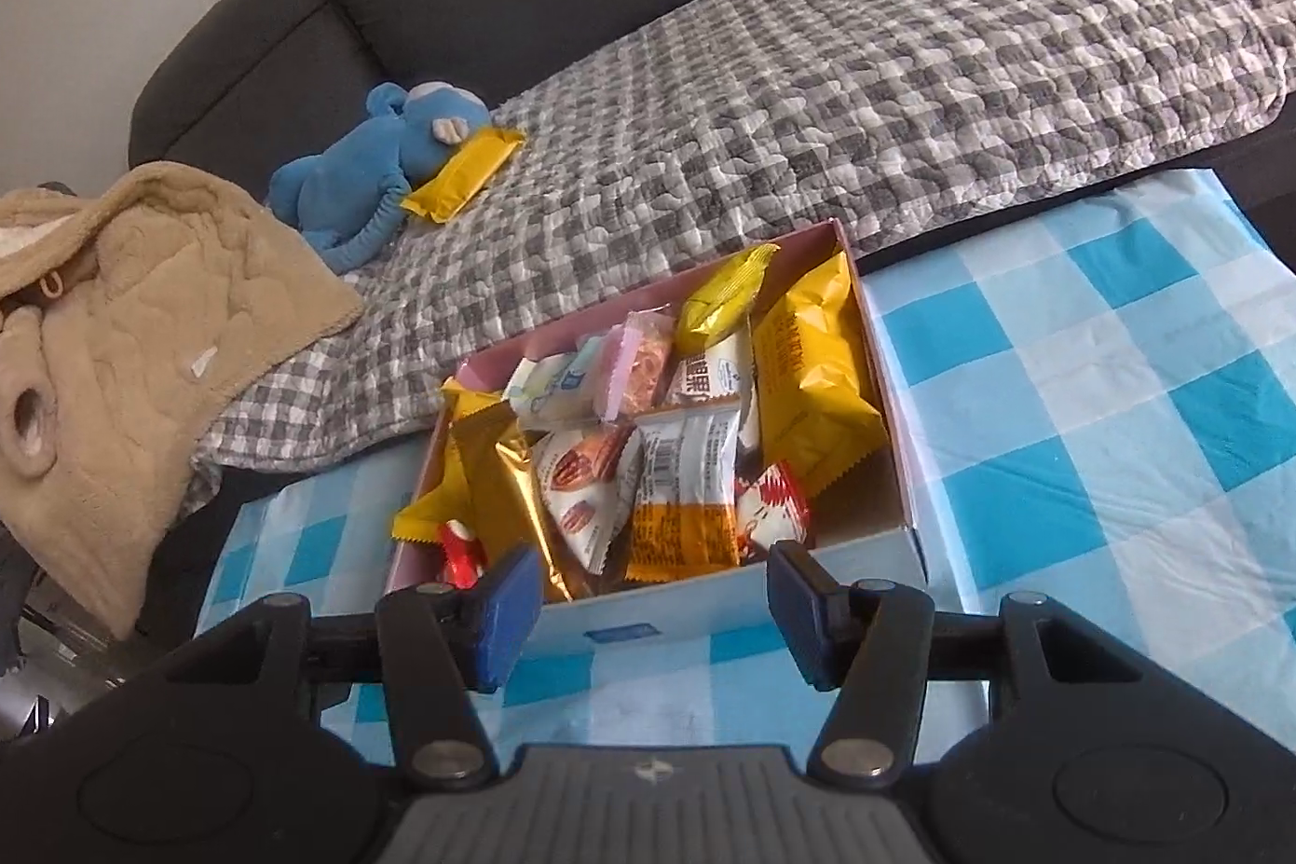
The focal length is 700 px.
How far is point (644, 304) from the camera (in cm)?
40.4
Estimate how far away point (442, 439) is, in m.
0.401
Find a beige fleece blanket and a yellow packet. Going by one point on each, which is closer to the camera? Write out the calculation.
Beige fleece blanket: pixel (136, 306), depth ≈ 68.0 cm
Yellow packet: pixel (820, 423), depth ≈ 26.8 cm
Comparison: 26.8 < 68.0
Answer: yellow packet
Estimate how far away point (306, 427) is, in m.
0.556
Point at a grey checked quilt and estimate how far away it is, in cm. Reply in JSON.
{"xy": [954, 61], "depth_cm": 36.3}
